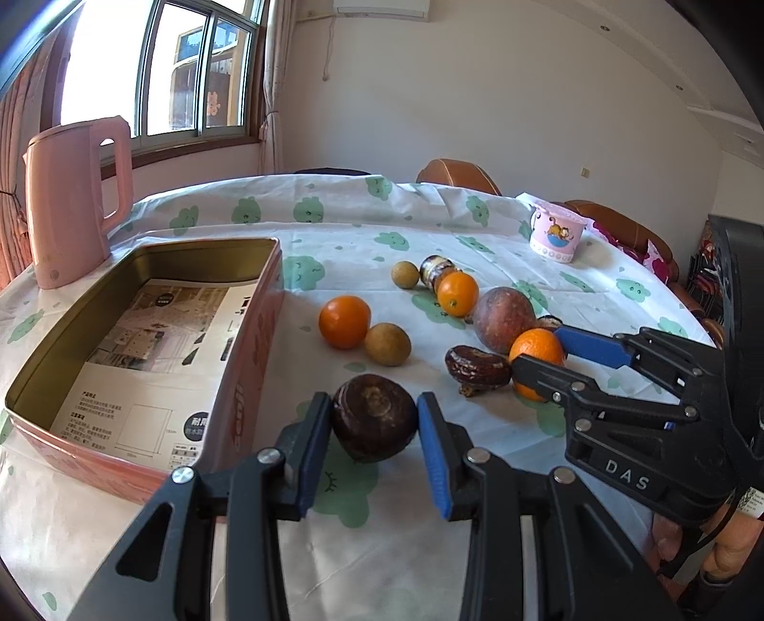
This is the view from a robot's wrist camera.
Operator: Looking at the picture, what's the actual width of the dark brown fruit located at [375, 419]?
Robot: 34 mm
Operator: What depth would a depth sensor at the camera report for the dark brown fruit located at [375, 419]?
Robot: 109 mm
